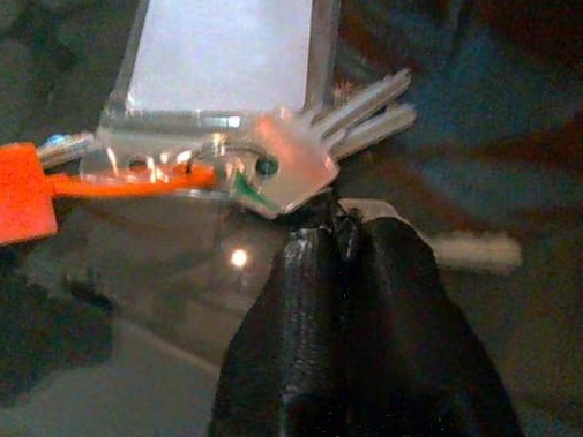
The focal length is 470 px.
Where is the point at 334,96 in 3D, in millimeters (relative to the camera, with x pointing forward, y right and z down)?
(119, 11, -31)

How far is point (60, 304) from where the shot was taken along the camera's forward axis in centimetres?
11.7

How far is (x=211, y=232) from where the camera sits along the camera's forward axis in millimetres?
115

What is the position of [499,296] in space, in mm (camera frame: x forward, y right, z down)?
(100, 44, 17)

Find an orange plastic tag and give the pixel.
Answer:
(16, 194)

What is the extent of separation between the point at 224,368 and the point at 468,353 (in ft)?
0.112

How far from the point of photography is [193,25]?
13.2cm

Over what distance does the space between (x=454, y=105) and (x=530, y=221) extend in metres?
0.034

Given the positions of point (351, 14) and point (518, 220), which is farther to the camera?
point (351, 14)

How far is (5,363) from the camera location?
11.4 cm

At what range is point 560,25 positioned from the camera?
0.390ft

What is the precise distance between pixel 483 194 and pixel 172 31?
0.314 feet

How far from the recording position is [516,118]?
11.3cm

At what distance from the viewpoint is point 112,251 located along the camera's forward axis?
11.9 centimetres

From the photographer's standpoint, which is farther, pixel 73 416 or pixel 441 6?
pixel 441 6

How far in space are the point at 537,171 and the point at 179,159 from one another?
3.37 inches

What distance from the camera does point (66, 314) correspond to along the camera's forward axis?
116mm
